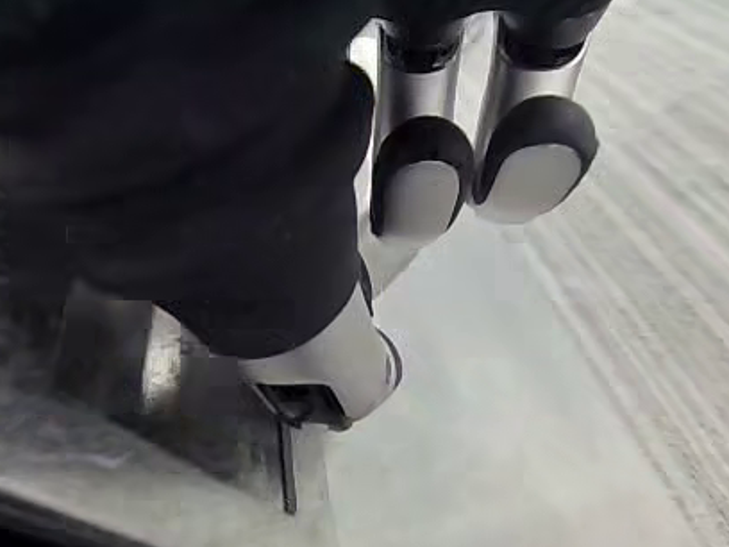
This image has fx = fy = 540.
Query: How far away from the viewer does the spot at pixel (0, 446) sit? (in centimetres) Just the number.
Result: 8
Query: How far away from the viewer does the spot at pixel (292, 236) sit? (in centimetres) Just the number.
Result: 8
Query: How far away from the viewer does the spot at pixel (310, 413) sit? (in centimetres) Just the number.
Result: 14
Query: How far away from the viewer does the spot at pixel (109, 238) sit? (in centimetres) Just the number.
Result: 7
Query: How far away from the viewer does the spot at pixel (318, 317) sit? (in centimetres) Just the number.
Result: 10
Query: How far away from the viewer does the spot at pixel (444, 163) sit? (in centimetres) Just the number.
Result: 11
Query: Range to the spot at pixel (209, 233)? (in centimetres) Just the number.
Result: 7
